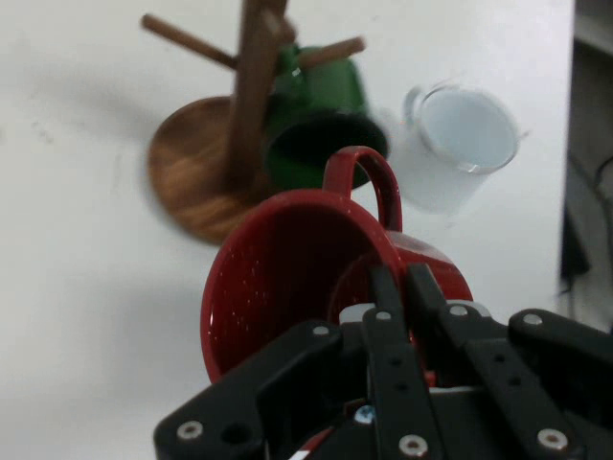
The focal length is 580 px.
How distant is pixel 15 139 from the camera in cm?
46.1

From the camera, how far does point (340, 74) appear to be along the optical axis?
0.397 metres

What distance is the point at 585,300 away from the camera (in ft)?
4.121

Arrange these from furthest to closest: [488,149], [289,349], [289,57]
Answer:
[488,149], [289,57], [289,349]

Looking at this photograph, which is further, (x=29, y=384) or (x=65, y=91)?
(x=65, y=91)

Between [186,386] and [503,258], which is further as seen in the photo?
[503,258]

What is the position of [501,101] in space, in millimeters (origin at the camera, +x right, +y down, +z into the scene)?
(203, -134, 609)

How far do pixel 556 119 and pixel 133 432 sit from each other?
0.508 m

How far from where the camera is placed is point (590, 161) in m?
1.421

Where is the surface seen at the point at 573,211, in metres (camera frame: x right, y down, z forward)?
(0.616, -0.041, 1.352)

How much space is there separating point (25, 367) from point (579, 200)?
1.293 metres

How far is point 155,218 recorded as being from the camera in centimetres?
45.3

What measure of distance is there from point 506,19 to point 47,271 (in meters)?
0.561

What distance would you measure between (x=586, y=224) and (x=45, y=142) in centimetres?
122.6

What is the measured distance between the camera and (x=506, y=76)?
2.066 feet

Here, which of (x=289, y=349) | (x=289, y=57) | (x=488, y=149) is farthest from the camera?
(x=488, y=149)

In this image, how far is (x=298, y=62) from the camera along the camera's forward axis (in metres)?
0.364

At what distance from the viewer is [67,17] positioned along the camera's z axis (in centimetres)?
52.2

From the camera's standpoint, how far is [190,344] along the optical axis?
0.420m

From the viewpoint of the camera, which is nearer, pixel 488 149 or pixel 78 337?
pixel 78 337

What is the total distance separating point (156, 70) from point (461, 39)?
33.4cm

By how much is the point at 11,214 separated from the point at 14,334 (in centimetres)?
9.5

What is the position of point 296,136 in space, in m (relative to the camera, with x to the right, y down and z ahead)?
(-0.007, -0.065, 0.405)
